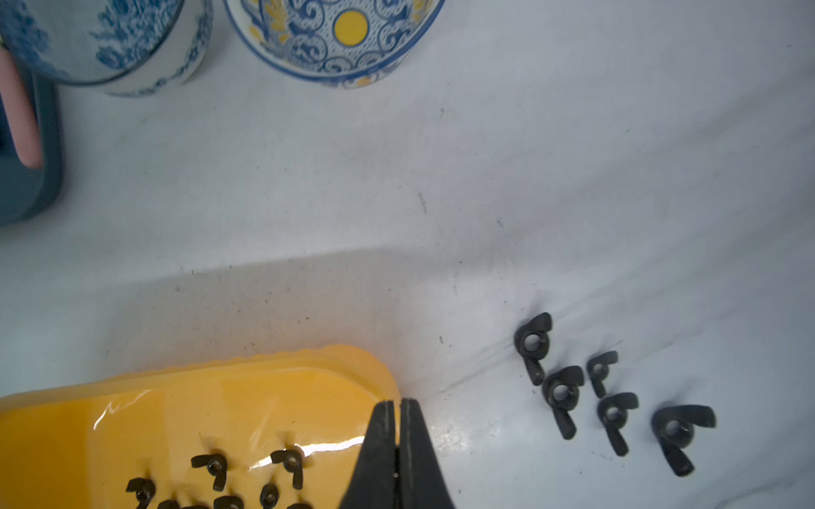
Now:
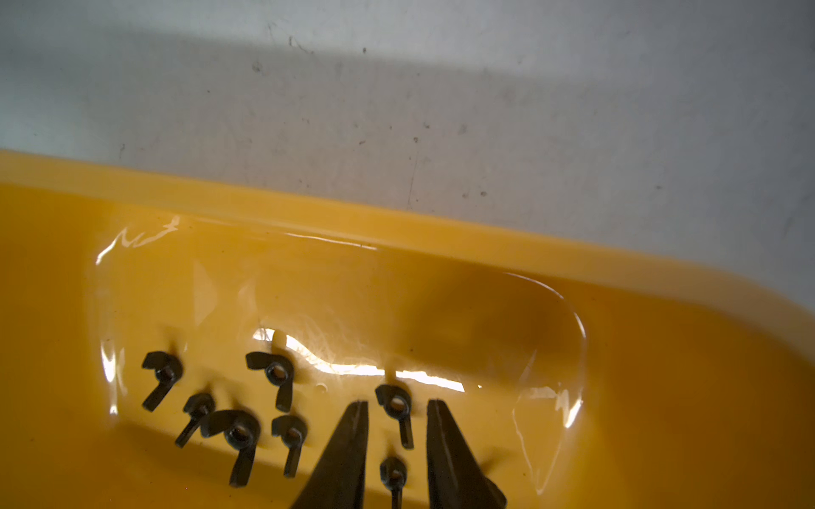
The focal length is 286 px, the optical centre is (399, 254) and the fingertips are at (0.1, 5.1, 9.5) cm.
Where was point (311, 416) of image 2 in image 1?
[244, 492]
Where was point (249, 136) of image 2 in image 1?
[178, 325]
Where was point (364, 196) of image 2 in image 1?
[247, 338]
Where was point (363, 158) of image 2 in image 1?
[241, 318]
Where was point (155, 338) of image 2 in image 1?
[134, 469]
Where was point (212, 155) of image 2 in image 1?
[159, 340]
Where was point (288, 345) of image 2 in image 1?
[223, 445]
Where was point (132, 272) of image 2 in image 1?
[117, 430]
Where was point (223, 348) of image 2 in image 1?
[181, 461]
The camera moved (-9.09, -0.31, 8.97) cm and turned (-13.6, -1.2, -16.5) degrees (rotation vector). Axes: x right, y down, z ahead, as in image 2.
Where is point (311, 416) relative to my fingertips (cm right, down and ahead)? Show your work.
Match in image 1: (244, 492)
Lens distortion: small
Corrected for the turn = (244, 492) rotated by (13.6, 1.2, 16.5) degrees = (227, 351)
Disparity in x = 227 - 311 = -84 px
Pixels from centre = 227 - 399 = -172 px
Depth = (focal length * move right - pixels from centre * move ahead) / disparity = (286 * (-9.09) - (-172) * 8.97) / (-84) = (-2599.74 - (-1542.84)) / (-84) = -1056.9 / (-84) = 12.6 cm
Right of the camera ~ -3.9 cm
Down from the camera ~ 6.7 cm
From the fingertips = (right, down, depth) - fingertips = (-3.9, 6.7, 12.6) - (0.1, 5.1, 9.5) = (-4.0, 1.6, 3.1) cm
Between the fingers? no
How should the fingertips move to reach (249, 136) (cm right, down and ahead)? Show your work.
Match in image 1: (178, 325)
Lens distortion: small
Corrected for the turn = (178, 325) rotated by (13.6, 1.2, 16.5) degrees = (187, 193)
Disparity in x = 187 - 249 = -62 px
Pixels from centre = 187 - 399 = -212 px
Depth = (focal length * move right - pixels from centre * move ahead) / disparity = (286 * (-9.09) - (-212) * 8.97) / (-62) = (-2599.74 - (-1901.64)) / (-62) = -698.1 / (-62) = 11.3 cm
Right of the camera ~ -6.0 cm
Down from the camera ~ -4.4 cm
From the fingertips = (right, down, depth) - fingertips = (-6.0, -4.4, 11.3) - (0.1, 5.1, 9.5) = (-6.1, -9.5, 1.8) cm
Between the fingers? no
